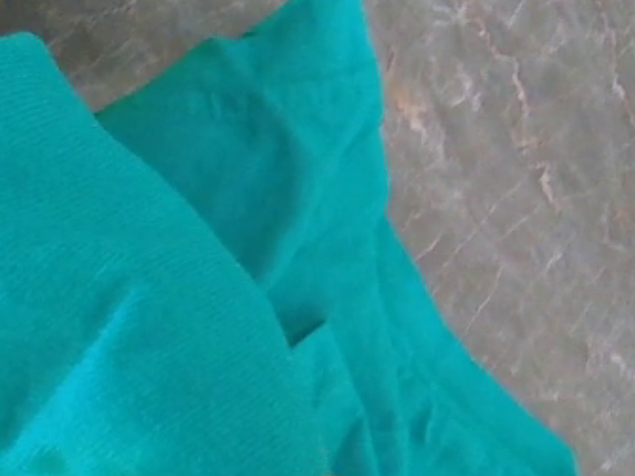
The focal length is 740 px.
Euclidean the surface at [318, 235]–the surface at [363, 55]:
2.0 in
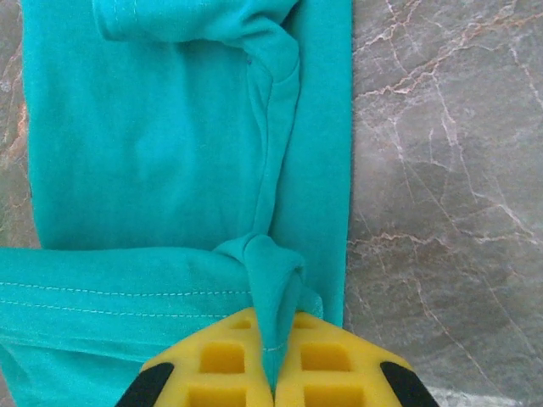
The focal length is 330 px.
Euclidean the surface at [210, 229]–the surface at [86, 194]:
2.5 in
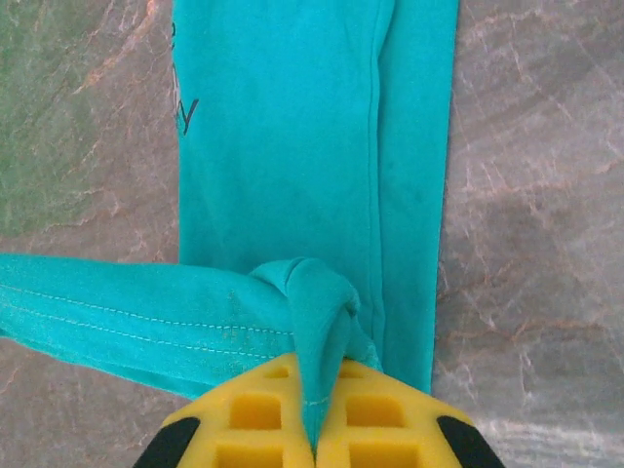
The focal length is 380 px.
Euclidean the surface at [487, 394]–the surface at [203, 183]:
7.1 in
